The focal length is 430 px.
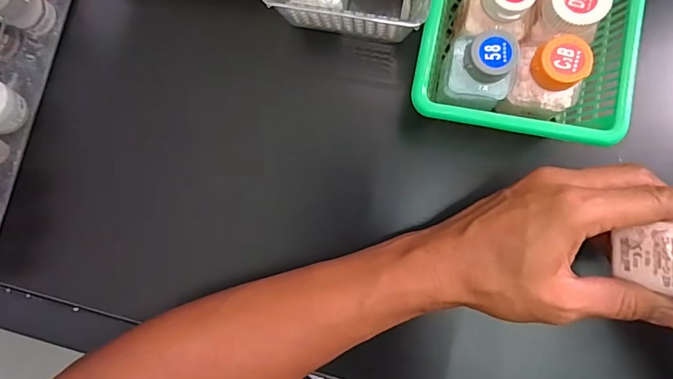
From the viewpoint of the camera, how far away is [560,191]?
25.1cm

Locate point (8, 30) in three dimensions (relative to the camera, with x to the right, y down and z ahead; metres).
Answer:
(-0.272, -0.132, 0.342)

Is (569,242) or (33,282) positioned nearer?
(569,242)

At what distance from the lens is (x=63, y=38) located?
0.361 m

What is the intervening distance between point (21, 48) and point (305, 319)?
32.6 cm

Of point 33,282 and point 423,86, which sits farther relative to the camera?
point 33,282

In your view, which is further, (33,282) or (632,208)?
(33,282)

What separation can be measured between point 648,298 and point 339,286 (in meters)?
0.176

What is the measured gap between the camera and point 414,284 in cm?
26.9

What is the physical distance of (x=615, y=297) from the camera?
0.835ft

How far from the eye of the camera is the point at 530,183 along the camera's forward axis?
267 millimetres

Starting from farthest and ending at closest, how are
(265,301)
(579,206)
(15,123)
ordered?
(15,123) > (265,301) > (579,206)

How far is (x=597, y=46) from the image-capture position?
30.0 centimetres

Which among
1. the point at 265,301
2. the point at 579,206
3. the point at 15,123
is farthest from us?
the point at 15,123

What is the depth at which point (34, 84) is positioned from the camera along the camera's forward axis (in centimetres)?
35.4

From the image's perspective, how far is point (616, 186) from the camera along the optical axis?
261 mm

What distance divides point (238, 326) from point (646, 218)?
0.798 feet

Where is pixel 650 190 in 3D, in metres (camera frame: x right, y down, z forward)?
(0.177, 0.000, 0.252)

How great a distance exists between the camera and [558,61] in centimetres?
25.9

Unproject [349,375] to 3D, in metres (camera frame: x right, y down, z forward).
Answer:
(0.014, 0.209, 0.499)

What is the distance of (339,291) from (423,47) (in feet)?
0.548

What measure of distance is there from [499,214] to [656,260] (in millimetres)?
85

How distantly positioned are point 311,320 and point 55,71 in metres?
0.306
